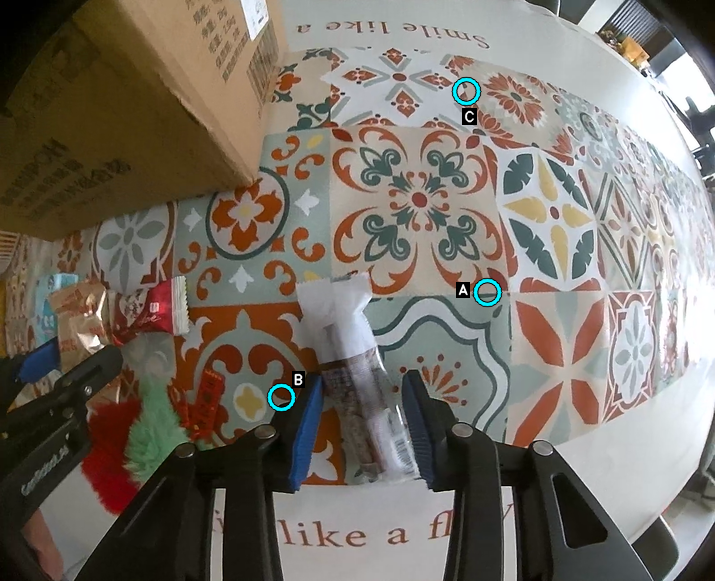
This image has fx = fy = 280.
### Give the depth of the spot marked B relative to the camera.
13 cm.

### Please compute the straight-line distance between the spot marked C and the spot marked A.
My estimate is 14 cm.

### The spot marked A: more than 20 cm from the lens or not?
No.

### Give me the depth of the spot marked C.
I'd say 14 cm.

